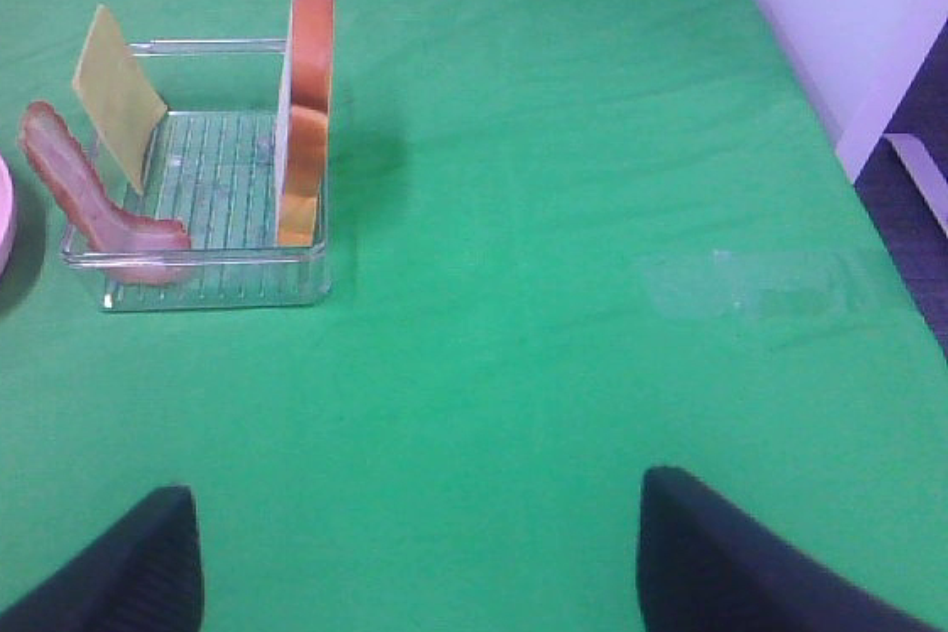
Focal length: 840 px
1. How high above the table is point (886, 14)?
Its height is 7 centimeters.
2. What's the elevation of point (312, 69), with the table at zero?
It's 12 centimeters up.
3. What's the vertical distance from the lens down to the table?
It's 36 centimeters up.
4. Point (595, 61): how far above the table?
It's 0 centimeters up.
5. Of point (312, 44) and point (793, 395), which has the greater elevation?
It's point (312, 44).
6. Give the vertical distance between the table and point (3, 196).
It's 2 centimeters up.
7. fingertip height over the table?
I'd estimate 25 centimeters.
